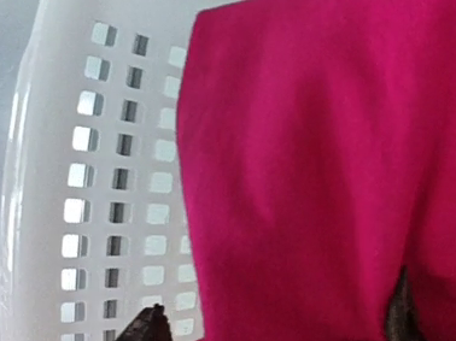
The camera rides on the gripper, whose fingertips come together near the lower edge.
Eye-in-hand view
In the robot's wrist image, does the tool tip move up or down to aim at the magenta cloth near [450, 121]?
Needs to go up.
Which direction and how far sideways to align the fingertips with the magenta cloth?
Approximately 0.04 m to the right.
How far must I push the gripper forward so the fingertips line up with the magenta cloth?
That'd be 0.02 m.
